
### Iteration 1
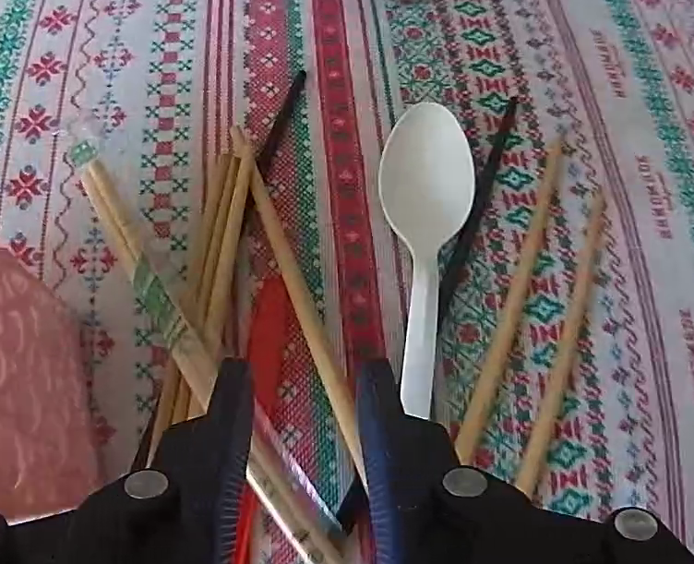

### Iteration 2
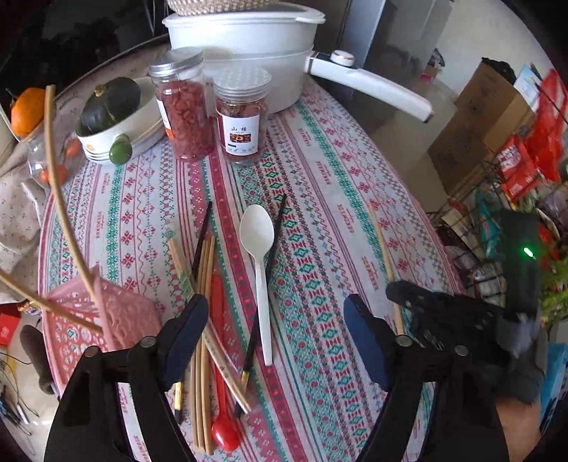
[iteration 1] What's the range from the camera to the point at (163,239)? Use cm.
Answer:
20.0
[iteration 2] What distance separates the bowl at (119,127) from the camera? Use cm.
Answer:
19.8
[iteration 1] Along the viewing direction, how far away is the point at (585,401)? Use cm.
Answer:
19.9
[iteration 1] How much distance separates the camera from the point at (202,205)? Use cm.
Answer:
20.6
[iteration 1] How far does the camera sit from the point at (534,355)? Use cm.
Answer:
20.2
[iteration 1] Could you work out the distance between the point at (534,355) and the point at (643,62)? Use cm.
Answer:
17.3
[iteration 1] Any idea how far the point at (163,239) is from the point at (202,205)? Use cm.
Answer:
2.0
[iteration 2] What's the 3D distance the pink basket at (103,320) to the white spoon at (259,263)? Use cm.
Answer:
15.5
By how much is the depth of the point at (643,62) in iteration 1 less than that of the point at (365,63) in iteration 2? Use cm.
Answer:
9.1
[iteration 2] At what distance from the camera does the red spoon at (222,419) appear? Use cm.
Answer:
15.7
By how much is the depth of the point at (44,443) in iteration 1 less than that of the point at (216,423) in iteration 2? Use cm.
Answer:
2.1
